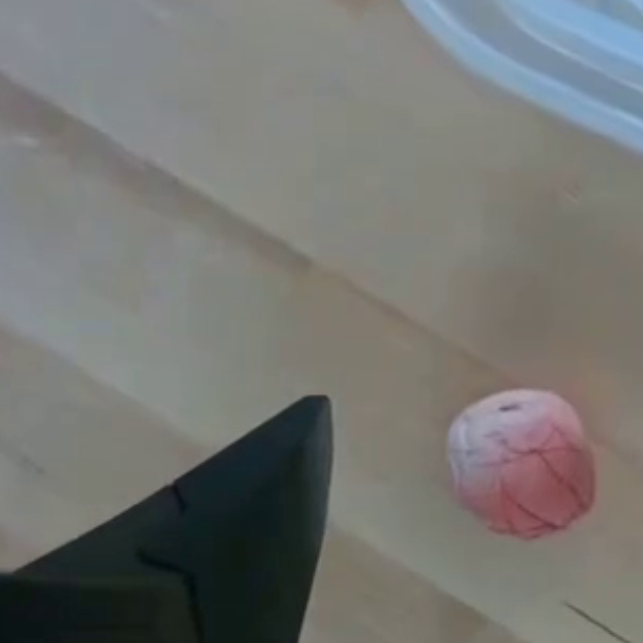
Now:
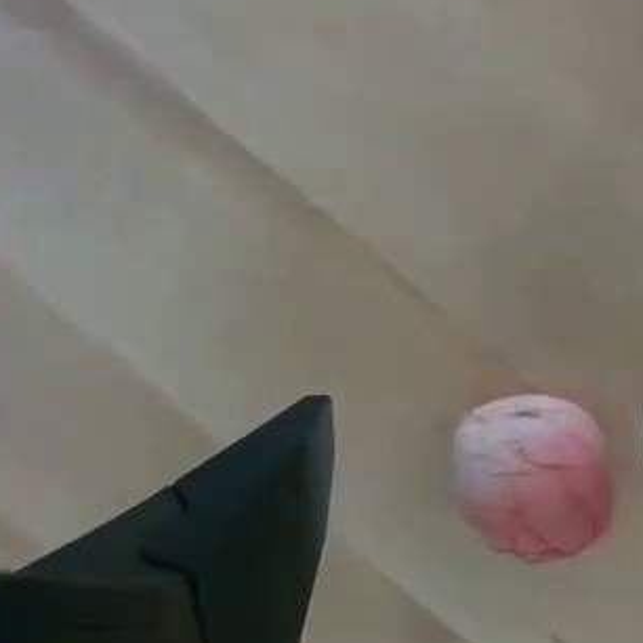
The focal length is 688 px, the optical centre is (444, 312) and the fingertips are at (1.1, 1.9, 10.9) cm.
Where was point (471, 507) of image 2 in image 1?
[466, 495]
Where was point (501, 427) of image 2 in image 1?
[486, 422]
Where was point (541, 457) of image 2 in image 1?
[523, 444]
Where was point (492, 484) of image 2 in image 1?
[482, 473]
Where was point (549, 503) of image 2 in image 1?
[535, 484]
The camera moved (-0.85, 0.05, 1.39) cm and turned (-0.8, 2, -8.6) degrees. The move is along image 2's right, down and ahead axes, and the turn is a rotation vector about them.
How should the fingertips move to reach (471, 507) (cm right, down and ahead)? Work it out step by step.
Match in image 1: (466, 495)
Lens distortion: small
Corrected for the turn = (466, 495) rotated by (0.8, -2, 8.6) degrees = (415, 484)
Parallax in x = 415 - 471 = -56 px
Pixels from centre = 415 - 444 = -29 px
Depth = (focal length * move right - pixels from centre * move ahead) / parallax = (688 * (-0.85) - (-29) * 1.39) / (-56) = (-584.8 - (-40.31)) / (-56) = -544.49 / (-56) = 9.7 cm
Right of the camera = (x - centre x) * depth / focal length = (471 - 444) * 9.7 / 688 = 0.4 cm
Down from the camera = (y - centre y) * depth / focal length = (507 - 312) * 9.7 / 688 = 2.7 cm
Offset = (right, down, depth) - fingertips = (0.4, 2.7, 9.7) - (1.1, 1.9, 10.9) = (-0.7, 0.8, -1.2) cm
Between the fingers? yes
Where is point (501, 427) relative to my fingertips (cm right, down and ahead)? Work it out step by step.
Match in image 1: (486, 422)
Lens distortion: small
Corrected for the turn = (486, 422) rotated by (0.8, -2, 8.6) degrees = (446, 415)
Parallax in x = 446 - 501 = -55 px
Pixels from centre = 446 - 444 = 2 px
Depth = (focal length * move right - pixels from centre * move ahead) / parallax = (688 * (-0.85) - 2 * 1.39) / (-55) = (-584.8 - 2.78) / (-55) = -587.58 / (-55) = 10.7 cm
Right of the camera = (x - centre x) * depth / focal length = (501 - 444) * 10.7 / 688 = 0.9 cm
Down from the camera = (y - centre y) * depth / focal length = (427 - 312) * 10.7 / 688 = 1.8 cm
Offset = (right, down, depth) - fingertips = (0.9, 1.8, 10.7) - (1.1, 1.9, 10.9) = (-0.2, -0.1, -0.2) cm
Between the fingers? yes
